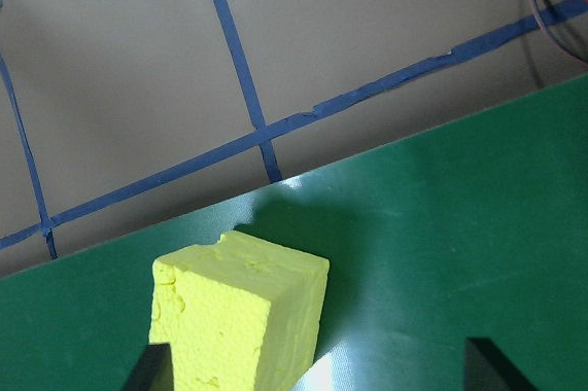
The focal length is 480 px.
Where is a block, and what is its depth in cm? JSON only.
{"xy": [242, 339], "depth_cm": 20.3}
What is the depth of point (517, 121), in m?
0.19
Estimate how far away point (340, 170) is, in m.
0.23
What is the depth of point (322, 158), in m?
0.31
